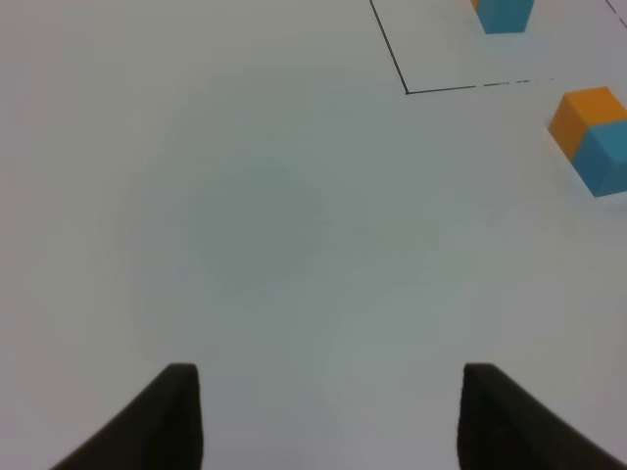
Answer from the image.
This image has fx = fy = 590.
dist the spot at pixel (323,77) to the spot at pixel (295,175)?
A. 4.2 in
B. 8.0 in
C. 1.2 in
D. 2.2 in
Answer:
A
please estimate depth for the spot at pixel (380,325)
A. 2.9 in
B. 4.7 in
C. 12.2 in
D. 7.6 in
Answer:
C
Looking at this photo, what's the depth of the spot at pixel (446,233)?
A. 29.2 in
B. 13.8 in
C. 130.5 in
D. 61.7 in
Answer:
B
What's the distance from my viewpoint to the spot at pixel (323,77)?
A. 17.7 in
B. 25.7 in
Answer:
A
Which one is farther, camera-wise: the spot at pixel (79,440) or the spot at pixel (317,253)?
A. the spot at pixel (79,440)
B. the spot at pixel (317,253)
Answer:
B
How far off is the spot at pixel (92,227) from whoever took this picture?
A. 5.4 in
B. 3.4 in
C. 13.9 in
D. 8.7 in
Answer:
C
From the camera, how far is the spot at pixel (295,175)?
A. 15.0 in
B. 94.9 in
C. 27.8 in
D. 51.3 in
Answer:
A
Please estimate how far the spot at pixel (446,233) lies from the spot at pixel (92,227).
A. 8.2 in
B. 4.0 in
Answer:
A
